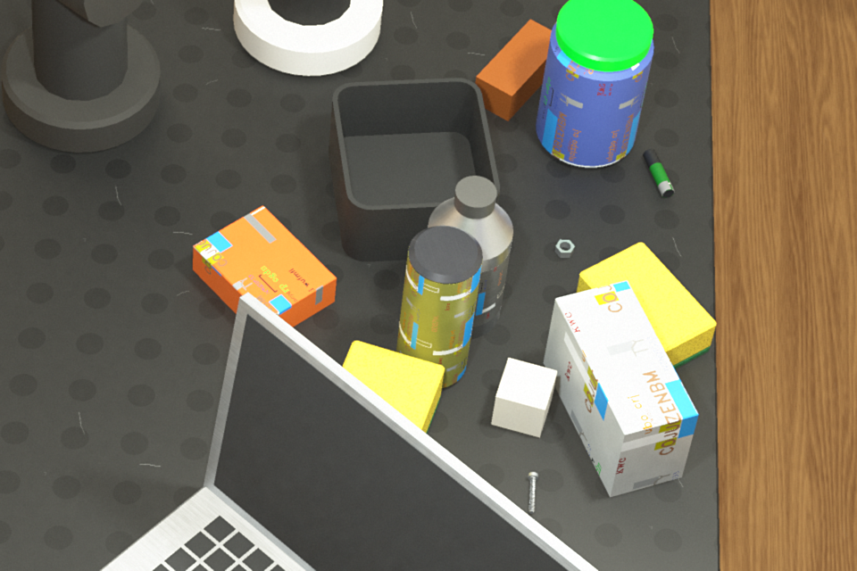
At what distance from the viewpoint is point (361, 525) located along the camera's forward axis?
1844 millimetres

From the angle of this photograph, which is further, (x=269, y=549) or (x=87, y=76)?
(x=87, y=76)

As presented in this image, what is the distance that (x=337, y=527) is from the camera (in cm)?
186.3

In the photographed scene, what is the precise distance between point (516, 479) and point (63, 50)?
1.570 ft

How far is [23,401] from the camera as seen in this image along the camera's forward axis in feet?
6.559

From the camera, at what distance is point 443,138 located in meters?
2.188

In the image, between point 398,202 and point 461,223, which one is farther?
point 398,202

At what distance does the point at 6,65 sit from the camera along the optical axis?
7.072 ft

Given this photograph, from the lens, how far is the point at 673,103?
2237 mm

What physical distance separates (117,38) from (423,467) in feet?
1.689

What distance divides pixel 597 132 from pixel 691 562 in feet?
1.217

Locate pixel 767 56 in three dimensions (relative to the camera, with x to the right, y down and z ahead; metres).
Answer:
(0.441, -0.298, 3.590)

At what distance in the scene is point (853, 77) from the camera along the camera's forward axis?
11.745 ft

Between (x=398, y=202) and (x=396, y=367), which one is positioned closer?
(x=396, y=367)

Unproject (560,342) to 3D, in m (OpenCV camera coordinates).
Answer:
(0.096, 0.041, 2.011)

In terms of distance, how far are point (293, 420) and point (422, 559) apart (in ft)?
0.420

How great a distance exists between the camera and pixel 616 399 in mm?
1945
